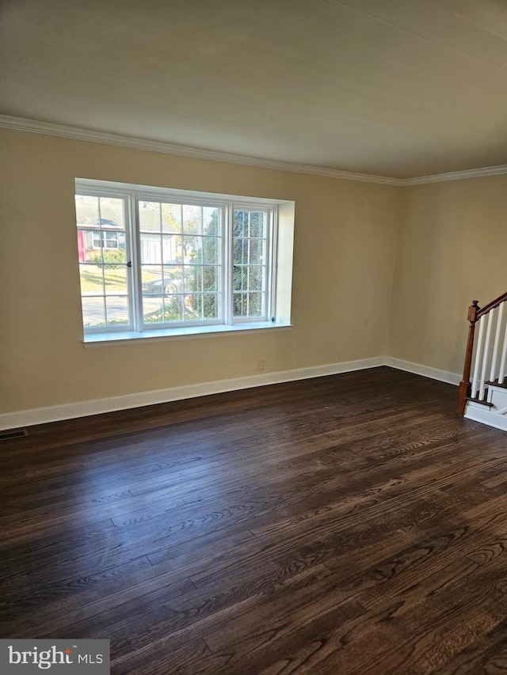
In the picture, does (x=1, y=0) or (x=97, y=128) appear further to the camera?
(x=97, y=128)

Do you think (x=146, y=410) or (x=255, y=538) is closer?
(x=255, y=538)

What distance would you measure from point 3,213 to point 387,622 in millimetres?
3681

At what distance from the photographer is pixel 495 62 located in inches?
80.8

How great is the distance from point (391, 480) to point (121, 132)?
3460mm

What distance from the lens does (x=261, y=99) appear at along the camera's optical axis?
258cm

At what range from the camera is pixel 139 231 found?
4066 mm

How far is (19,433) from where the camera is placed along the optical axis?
3.44 m

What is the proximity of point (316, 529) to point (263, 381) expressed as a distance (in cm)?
265

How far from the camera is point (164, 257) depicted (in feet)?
14.0

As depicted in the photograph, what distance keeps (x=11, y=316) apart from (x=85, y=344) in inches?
24.8

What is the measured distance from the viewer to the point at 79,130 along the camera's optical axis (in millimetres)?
3369

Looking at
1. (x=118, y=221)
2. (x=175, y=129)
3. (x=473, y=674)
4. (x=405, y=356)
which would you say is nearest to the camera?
(x=473, y=674)

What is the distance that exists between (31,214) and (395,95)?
112 inches

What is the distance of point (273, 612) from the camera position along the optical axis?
1759 millimetres

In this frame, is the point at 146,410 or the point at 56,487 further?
the point at 146,410

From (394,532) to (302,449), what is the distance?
3.54 feet

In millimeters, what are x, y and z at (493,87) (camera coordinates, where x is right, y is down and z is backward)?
(1364, -1425, -2336)

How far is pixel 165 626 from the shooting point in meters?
1.68

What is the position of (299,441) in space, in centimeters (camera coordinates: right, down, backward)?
(39, 86, -342)

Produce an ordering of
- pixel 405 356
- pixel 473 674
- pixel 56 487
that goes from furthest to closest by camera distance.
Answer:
1. pixel 405 356
2. pixel 56 487
3. pixel 473 674

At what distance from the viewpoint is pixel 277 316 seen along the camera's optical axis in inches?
201

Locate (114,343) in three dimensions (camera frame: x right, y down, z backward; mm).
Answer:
(-1307, 52, -3859)
